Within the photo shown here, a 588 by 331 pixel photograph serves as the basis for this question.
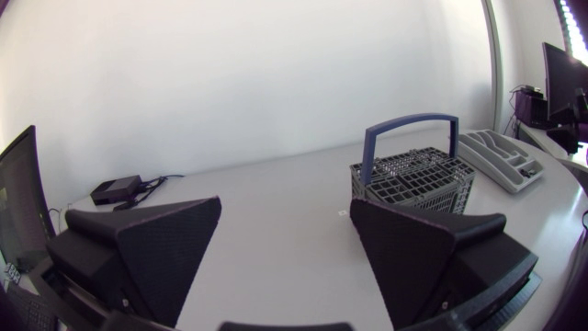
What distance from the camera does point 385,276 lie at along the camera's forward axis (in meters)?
0.07

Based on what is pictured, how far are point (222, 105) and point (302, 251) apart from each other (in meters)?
0.56

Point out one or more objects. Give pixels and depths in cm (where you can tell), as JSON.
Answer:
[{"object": "tray", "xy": [501, 157]}, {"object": "basket", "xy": [414, 179], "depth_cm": 28.9}]

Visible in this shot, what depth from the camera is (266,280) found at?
295 mm

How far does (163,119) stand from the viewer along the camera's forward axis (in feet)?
2.27

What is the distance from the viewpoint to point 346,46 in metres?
0.69

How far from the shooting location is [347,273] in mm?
283

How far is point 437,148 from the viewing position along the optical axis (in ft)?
2.08

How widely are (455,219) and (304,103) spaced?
722mm

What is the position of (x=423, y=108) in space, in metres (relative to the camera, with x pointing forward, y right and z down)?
(0.815, 0.649, -0.193)

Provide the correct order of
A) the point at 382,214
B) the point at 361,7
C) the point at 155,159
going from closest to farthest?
1. the point at 382,214
2. the point at 361,7
3. the point at 155,159

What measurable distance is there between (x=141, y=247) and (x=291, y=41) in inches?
29.25

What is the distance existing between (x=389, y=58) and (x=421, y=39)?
0.758 feet

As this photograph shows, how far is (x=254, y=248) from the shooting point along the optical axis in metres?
0.37

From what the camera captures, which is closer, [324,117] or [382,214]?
[382,214]

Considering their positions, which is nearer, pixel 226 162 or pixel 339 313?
pixel 339 313

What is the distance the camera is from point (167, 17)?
0.56 metres

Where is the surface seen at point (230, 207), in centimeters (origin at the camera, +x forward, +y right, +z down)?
(52.0, -14.5, 15.0)
